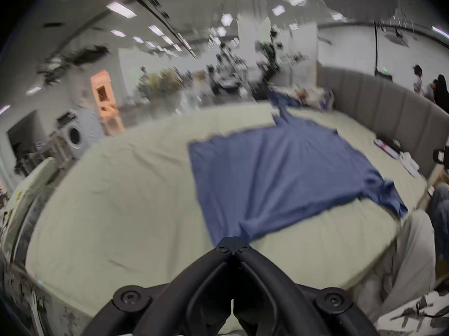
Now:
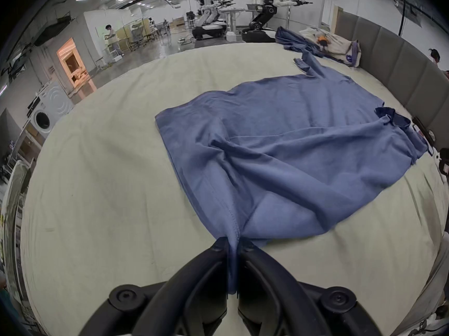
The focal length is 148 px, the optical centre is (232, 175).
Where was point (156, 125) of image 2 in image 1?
[187, 150]
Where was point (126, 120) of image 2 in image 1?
[169, 147]
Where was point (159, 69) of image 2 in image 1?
[187, 121]
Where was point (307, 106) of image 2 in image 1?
[266, 142]
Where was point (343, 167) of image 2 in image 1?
[275, 165]
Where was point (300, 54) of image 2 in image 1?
[278, 111]
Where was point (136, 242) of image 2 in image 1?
[171, 189]
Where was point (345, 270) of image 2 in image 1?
[269, 204]
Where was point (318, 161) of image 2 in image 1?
[261, 163]
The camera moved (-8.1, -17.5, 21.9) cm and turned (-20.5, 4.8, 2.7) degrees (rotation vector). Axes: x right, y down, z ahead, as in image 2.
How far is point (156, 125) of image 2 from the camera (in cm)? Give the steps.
Match in image 1: (187, 150)
Lens distortion: too large to triangulate
Depth by eye ≈ 25.1 cm
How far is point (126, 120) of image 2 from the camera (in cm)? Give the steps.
Match in image 1: (169, 147)
Lens distortion: too large to triangulate
Depth by eye ≈ 27.4 cm
